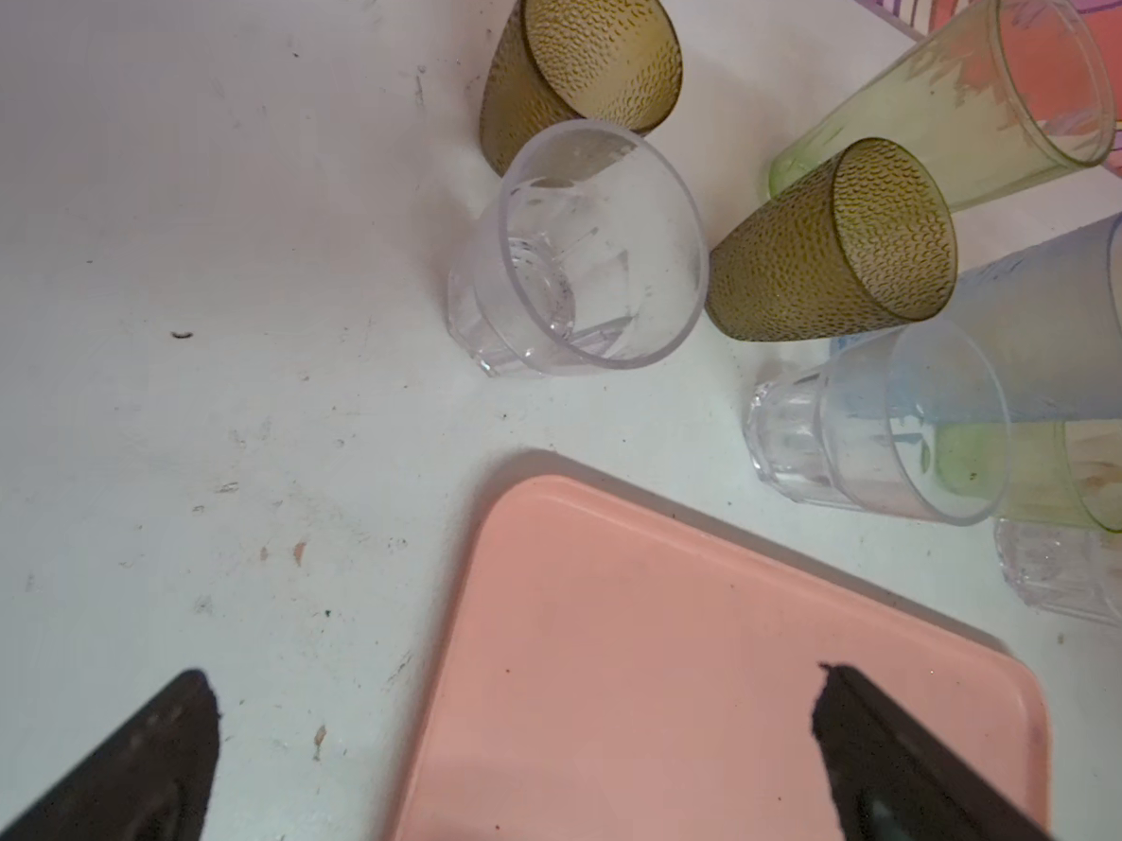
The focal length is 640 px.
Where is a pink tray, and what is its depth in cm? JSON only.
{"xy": [616, 789], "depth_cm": 27.2}
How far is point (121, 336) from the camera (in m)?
0.232
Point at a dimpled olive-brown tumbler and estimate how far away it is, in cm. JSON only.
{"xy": [843, 260], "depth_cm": 25.6}
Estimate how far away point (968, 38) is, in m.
0.264
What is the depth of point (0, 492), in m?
0.210
